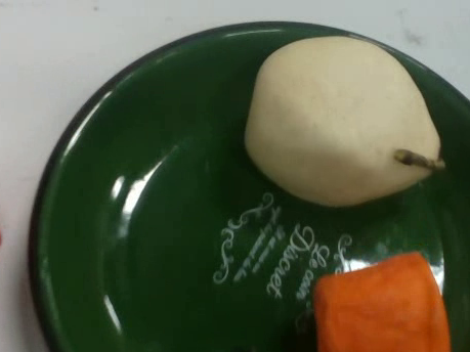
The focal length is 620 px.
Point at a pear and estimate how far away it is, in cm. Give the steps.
Location: (342, 133)
Opposite edges: (249, 155), (417, 88)
Size in pixels = √((417 − 249)² + (155 − 88)²) = 181 px
Physical size ≈ 8.1 cm
Distance from the camera = focal length × physical size / size in pixels = 620 × 8.1 / 181 = 27.7 cm
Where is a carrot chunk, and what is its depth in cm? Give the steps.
Location: (383, 337)
Opposite edges: (318, 333), (448, 324)
Size in pixels = √((448 − 318)² + (333 − 324)²) = 130 px
Physical size ≈ 5.0 cm
Distance from the camera = focal length × physical size / size in pixels = 620 × 5.0 / 130 = 23.8 cm
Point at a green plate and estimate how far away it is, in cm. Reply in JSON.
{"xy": [171, 258], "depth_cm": 28.8}
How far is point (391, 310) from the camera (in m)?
0.24
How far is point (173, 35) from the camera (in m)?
0.34
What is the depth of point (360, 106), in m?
0.26
